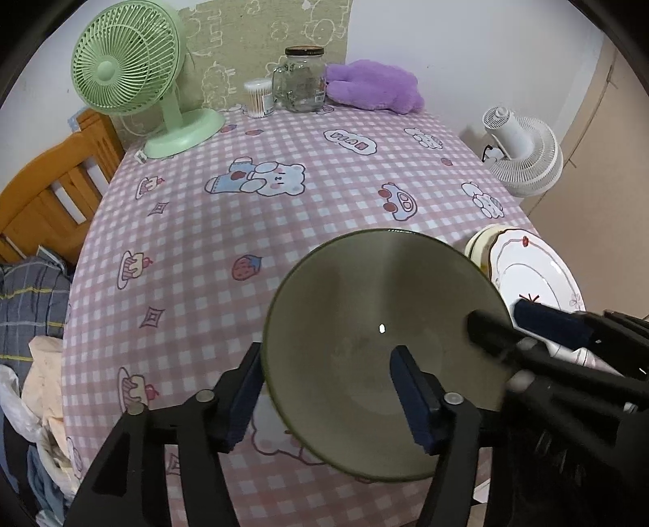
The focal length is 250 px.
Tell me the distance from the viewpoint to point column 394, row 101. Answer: 41.7 cm
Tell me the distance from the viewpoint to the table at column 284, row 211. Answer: 27.0 cm
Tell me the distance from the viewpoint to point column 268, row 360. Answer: 9.9 cm
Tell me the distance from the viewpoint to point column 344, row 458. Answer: 8.1 cm
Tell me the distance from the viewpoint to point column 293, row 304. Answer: 11.9 cm
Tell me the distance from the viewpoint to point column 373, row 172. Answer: 31.7 cm
